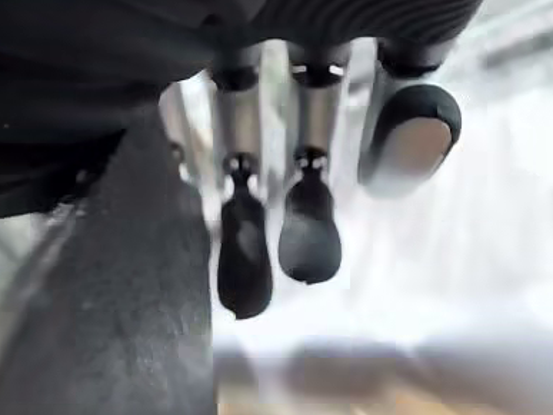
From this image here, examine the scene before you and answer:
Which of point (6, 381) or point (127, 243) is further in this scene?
point (127, 243)

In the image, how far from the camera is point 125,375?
2.86 inches

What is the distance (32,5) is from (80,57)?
1.0 centimetres

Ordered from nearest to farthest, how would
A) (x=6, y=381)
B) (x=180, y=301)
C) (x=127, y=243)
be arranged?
(x=6, y=381) < (x=127, y=243) < (x=180, y=301)

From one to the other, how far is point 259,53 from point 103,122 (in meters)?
0.064

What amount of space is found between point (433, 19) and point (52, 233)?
0.104 m

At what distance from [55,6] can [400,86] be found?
0.322 feet

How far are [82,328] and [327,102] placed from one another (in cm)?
10.4

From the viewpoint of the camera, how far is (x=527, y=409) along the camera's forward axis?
0.684 ft

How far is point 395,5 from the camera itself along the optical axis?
3.72 inches

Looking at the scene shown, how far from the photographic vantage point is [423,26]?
11.5 cm

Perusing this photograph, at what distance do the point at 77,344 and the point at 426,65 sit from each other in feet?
0.380

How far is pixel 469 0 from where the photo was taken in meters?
0.115

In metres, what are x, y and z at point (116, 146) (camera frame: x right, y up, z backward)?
(-0.028, 0.011, -0.073)

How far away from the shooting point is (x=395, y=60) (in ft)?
0.407

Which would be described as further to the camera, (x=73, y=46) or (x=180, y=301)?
(x=180, y=301)

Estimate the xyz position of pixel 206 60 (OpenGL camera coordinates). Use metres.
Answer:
(-0.014, 0.029, -0.085)

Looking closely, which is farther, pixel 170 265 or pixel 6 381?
pixel 170 265

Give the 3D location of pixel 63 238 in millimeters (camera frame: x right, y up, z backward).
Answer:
(-30, -4, -58)

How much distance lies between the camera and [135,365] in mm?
76

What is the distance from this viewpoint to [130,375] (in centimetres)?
7.5

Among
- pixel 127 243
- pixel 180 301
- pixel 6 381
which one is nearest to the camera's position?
pixel 6 381

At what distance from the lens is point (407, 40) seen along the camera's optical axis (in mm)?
116
